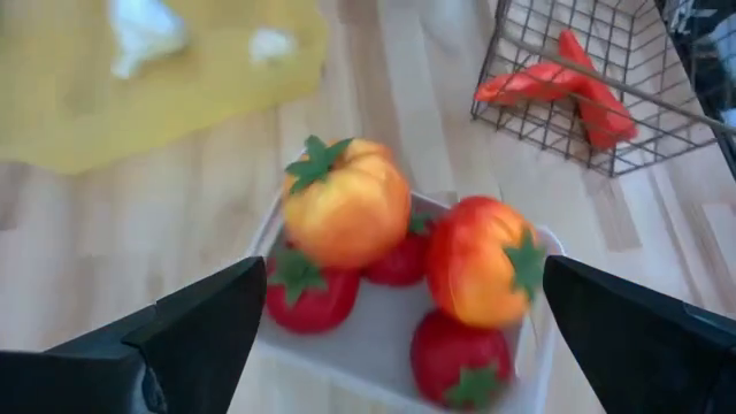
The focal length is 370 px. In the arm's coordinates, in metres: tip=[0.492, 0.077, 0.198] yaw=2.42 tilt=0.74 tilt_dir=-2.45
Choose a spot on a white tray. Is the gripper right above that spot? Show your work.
White tray: at (359, 354)
Where the gripper would land: (351, 326)
Gap right in the image ≈ 0.007 m
Gap up in the image ≈ -0.020 m
Image right, in the arm's axes = (cos(yaw), sin(yaw)) = (cos(2.42), sin(2.42)) = (-0.751, 0.661)
Image up, in the arm's axes = (-sin(yaw), cos(yaw)) = (-0.661, -0.751)
Move = gap right × image right + gap up × image up = 0.007 × (-0.751, 0.661) + (-0.020) × (-0.661, -0.751) = (0.008, 0.020) m
New position = tip + move = (0.492, 0.077) + (0.008, 0.020) = (0.500, 0.097) m
Length of the move = √(0.008² + 0.020²) = 0.022 m
Lined up (within 0.02 m)? 0.022 ≥ 0.02, so no
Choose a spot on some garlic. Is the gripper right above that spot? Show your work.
Garlic: at (150, 29)
Where the gripper would land: (351, 326)
Gap right in the image ≈ -0.173 m
Gap up in the image ≈ 0.226 m
Image right, in the arm's axes = (cos(yaw), sin(yaw)) = (cos(2.42), sin(2.42)) = (-0.751, 0.661)
Image up, in the arm's axes = (-sin(yaw), cos(yaw)) = (-0.661, -0.751)
Move = gap right × image right + gap up × image up = -0.173 × (-0.751, 0.661) + 0.226 × (-0.661, -0.751) = (-0.019, -0.284) m
New position = tip + move = (0.492, 0.077) + (-0.019, -0.284) = (0.473, -0.207) m
Length of the move = √((-0.019)² + (-0.284)²) = 0.285 m
Lined up (within 0.02 m)? 0.285 ≥ 0.02, so no
